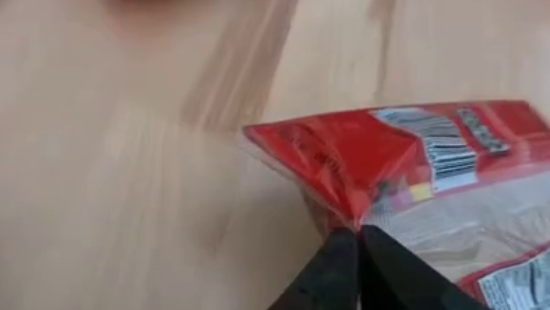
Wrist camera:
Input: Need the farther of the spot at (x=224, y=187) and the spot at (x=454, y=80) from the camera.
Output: The spot at (x=454, y=80), I'd say.
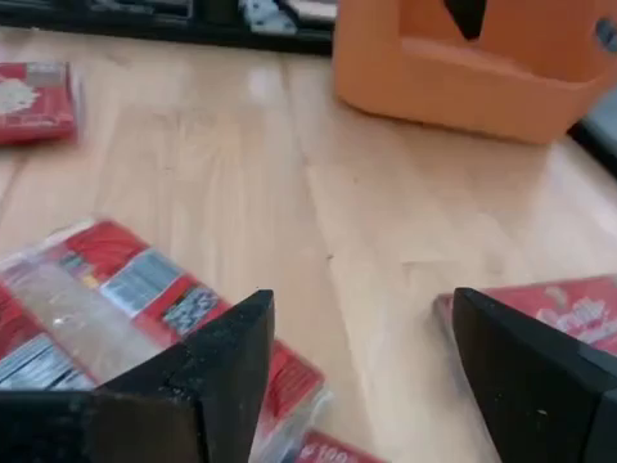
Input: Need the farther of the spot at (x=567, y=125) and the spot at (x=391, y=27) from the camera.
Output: The spot at (x=567, y=125), I'd say.
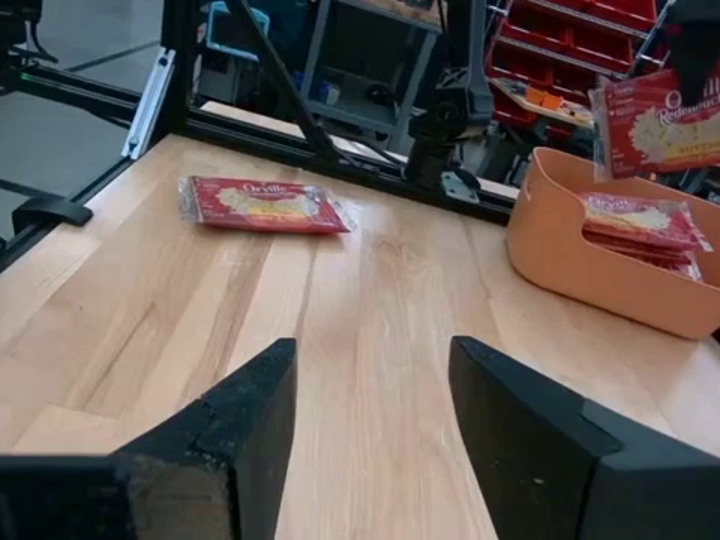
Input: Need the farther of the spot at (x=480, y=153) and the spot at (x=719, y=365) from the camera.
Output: The spot at (x=480, y=153), I'd say.
